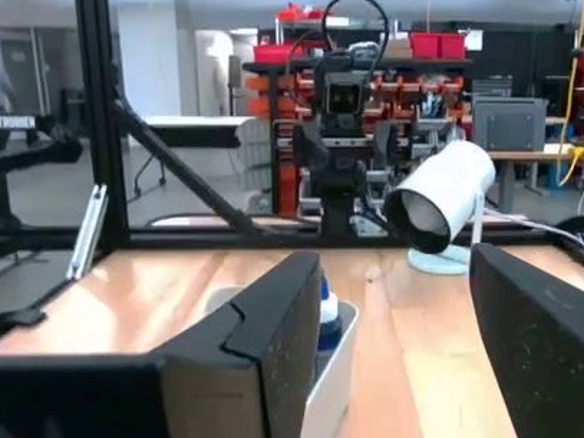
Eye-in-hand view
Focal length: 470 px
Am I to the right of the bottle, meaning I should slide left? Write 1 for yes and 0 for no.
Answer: 1
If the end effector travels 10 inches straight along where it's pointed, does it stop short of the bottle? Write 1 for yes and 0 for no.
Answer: 0
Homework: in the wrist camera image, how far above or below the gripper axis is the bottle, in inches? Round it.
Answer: Just 7 inches down.
